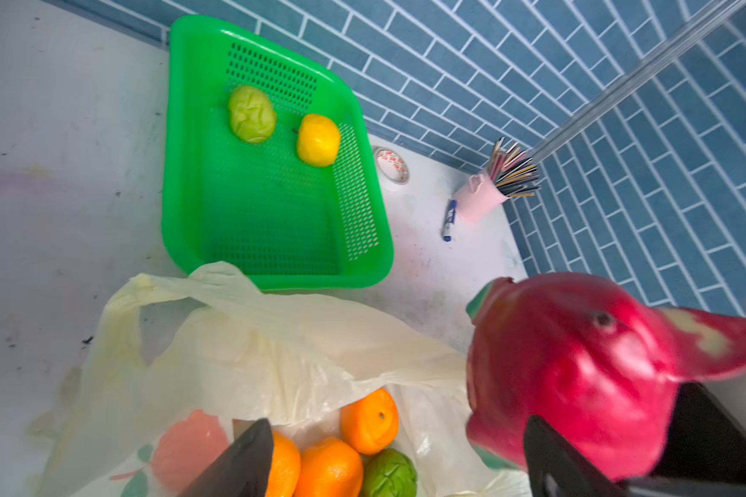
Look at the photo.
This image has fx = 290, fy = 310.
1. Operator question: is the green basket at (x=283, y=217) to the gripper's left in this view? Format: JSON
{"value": true}
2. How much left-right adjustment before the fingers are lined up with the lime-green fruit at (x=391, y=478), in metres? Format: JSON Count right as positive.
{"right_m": -0.003}
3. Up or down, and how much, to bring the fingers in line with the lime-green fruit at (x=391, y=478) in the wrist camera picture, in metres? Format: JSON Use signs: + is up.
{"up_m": -0.270}
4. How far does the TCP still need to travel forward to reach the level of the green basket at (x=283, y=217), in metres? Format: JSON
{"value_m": 0.369}
